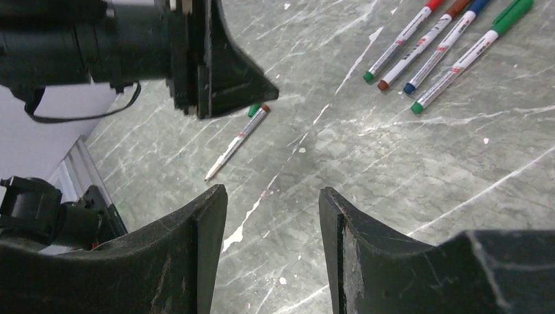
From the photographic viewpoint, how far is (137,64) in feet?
0.716

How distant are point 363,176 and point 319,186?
0.156 feet

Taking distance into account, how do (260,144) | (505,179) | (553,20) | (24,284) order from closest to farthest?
(24,284)
(505,179)
(553,20)
(260,144)

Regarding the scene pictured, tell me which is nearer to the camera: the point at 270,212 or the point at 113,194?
the point at 270,212

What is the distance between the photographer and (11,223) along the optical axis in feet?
1.234

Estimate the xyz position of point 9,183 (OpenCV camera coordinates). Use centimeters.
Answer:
(-35.2, 3.5, 39.6)

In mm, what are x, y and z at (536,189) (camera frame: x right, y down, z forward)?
(194, 24, 216)

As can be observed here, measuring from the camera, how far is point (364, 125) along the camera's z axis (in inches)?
12.37

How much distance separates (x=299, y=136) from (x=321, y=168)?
5.5 centimetres

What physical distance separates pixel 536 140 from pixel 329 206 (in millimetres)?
222

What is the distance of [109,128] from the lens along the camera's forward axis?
63.7 cm

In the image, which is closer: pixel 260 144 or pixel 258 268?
pixel 258 268

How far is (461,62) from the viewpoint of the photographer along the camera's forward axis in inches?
10.73

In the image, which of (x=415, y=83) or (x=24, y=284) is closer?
(x=24, y=284)

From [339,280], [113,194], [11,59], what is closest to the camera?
[339,280]

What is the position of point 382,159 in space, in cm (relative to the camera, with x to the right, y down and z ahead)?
(10.4, 0.3, 28.9)

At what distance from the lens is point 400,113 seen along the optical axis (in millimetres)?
297

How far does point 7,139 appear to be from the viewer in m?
0.609

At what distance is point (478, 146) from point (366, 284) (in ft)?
0.803

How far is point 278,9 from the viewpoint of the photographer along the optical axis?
47.4 centimetres

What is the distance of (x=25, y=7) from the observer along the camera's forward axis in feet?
0.547

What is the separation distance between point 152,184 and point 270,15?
0.332m

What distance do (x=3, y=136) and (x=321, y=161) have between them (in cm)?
65.9
